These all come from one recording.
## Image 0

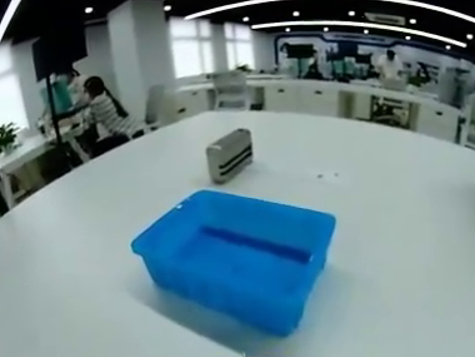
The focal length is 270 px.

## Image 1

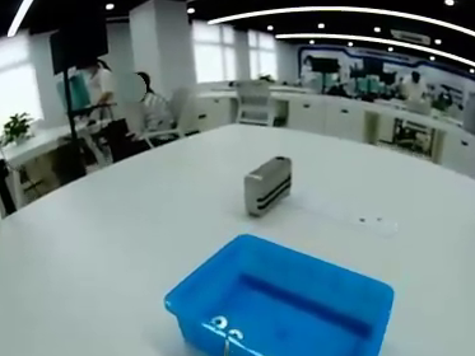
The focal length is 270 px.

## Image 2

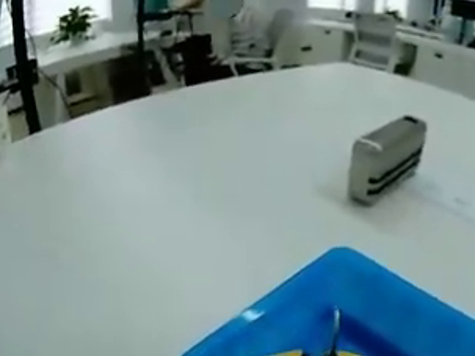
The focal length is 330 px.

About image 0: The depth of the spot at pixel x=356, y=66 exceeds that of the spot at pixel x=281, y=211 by 456.0 centimeters.
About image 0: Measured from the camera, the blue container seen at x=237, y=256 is 27.8 centimeters away.
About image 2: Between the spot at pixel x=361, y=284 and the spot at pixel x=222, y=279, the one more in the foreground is the spot at pixel x=361, y=284.
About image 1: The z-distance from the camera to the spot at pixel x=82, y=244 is 36.2 centimeters.
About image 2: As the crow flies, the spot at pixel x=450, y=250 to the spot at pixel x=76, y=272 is 32.6 centimeters.
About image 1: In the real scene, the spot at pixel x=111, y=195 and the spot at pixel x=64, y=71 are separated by 151.1 centimeters, point to point.
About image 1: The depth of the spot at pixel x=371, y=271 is 28.9 centimeters.
